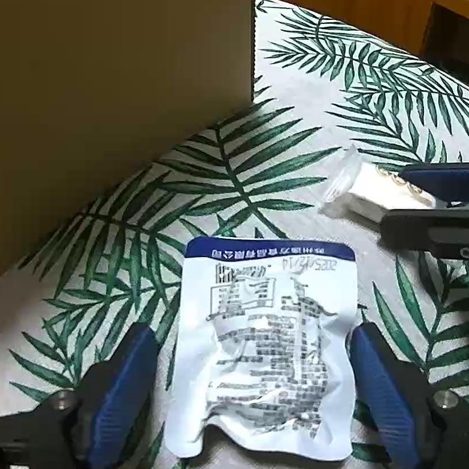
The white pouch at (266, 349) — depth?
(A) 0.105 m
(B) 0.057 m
A
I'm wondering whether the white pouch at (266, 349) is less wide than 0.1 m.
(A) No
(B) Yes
B
